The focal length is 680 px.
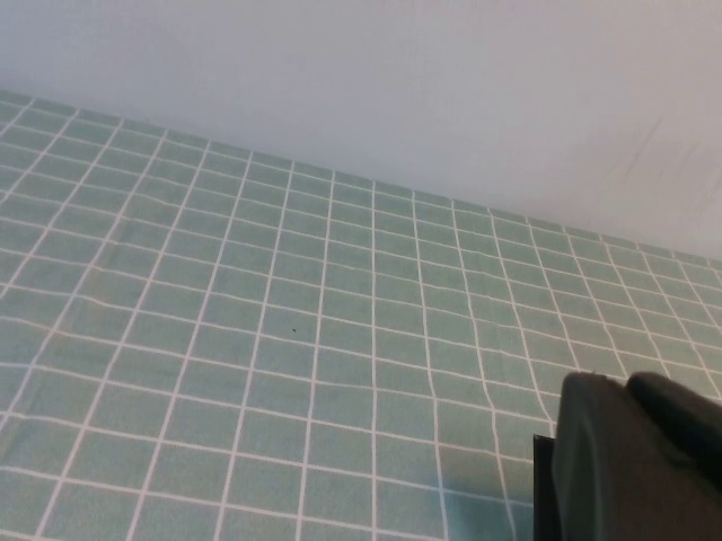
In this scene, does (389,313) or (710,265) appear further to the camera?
(710,265)

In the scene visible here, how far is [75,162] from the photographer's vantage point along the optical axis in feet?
2.21

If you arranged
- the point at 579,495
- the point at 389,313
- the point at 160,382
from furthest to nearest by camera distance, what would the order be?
the point at 389,313 → the point at 160,382 → the point at 579,495

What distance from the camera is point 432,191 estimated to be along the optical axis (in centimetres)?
79.8

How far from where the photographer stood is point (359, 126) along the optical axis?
0.75 m

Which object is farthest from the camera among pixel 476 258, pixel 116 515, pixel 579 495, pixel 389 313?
pixel 476 258

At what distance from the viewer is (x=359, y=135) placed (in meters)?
0.76

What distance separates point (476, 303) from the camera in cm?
64.2

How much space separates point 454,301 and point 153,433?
0.30 m

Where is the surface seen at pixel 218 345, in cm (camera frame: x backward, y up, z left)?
(-52.0, -5.0, 10.6)

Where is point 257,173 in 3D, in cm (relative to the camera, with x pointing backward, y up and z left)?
(-73.9, 11.6, 10.7)

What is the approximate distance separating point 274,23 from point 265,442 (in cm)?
42.9

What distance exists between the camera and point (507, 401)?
0.55 meters

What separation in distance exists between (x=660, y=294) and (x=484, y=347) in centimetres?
25.9

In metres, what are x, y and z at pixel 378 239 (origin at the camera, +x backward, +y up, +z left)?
(-0.691, 0.041, -0.022)

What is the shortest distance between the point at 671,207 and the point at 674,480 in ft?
2.64

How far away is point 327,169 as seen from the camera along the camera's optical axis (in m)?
0.78

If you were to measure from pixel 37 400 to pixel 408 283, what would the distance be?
13.08 inches

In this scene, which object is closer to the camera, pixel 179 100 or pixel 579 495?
pixel 579 495

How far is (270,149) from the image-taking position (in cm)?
77.6

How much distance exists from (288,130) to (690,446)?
2.326 feet

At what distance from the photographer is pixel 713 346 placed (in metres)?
0.68

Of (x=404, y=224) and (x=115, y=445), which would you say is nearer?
(x=115, y=445)
